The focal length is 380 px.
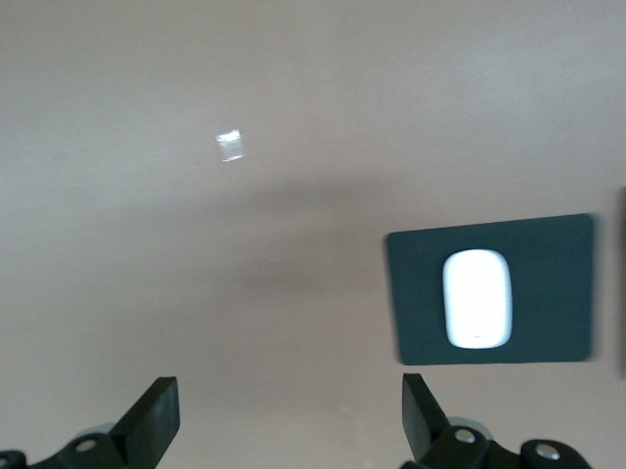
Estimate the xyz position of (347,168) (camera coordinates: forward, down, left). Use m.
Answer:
(0.396, -0.073, -0.033)

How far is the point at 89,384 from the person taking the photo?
56.0 cm

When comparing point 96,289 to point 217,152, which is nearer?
point 217,152

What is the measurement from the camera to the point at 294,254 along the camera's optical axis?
0.434 meters

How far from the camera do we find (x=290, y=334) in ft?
1.518

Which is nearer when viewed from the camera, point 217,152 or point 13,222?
point 217,152

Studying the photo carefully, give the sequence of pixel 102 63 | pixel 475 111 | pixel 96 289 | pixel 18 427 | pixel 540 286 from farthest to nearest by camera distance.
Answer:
pixel 18 427 > pixel 96 289 > pixel 102 63 > pixel 540 286 > pixel 475 111

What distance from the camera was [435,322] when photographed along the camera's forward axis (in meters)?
0.420

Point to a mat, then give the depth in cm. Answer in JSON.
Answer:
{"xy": [553, 293], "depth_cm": 38.5}

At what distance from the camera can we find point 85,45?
42.2 centimetres

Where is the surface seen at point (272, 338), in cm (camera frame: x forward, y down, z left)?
(46.9, 12.4, 5.4)

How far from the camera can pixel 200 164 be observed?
430 mm

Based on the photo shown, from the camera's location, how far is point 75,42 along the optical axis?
1.390ft

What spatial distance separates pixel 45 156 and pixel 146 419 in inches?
18.90

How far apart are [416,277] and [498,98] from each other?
0.632ft

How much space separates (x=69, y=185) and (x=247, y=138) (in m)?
0.250

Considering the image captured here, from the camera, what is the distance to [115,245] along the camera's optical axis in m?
0.484

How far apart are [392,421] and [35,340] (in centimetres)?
52.6
